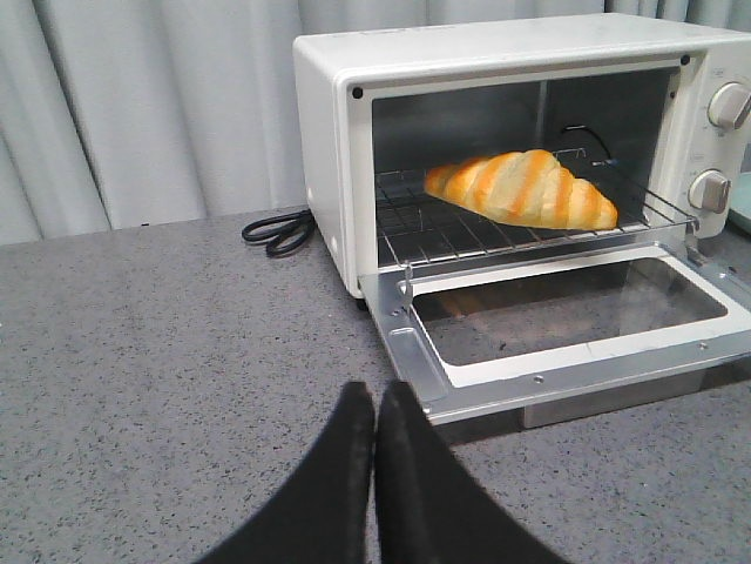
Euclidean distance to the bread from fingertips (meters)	0.351
